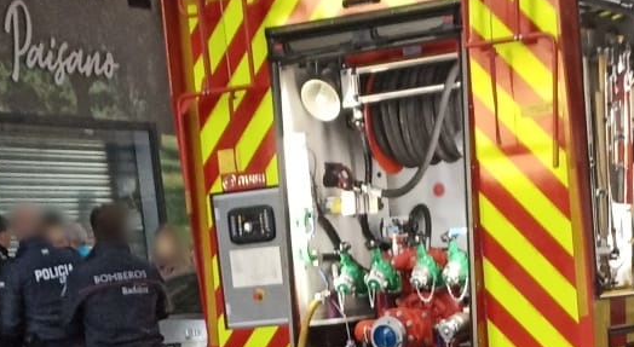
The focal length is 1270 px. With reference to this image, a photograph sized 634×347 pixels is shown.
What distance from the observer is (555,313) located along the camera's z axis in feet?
19.1

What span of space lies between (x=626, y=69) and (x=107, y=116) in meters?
7.52

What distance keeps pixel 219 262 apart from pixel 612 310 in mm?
2060

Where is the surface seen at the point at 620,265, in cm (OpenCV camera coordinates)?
(156, 47, 646)

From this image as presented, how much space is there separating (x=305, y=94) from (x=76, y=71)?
6.57 metres

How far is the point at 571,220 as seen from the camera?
5.77m

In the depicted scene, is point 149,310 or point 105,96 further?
point 105,96

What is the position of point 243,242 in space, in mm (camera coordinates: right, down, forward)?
(-376, 357, 6633)

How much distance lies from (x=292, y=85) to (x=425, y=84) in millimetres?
703

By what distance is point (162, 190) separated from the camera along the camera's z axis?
13.9 metres

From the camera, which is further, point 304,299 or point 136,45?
point 136,45

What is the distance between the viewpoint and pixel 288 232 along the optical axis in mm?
6534

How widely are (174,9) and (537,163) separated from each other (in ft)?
7.37

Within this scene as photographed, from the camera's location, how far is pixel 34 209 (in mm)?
8456

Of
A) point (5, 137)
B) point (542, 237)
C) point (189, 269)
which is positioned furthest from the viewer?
point (5, 137)

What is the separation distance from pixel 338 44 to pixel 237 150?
77 centimetres

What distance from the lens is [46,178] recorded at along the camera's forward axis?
1267 centimetres

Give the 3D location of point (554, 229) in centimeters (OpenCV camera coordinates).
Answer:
(109, 26, 580)

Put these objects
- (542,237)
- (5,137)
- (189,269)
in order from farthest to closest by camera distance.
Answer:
(5,137) > (189,269) > (542,237)

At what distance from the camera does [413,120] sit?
6.75 metres

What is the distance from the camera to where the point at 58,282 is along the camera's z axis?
7.45 m

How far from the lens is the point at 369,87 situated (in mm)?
6805

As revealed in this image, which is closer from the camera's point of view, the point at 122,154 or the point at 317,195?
the point at 317,195
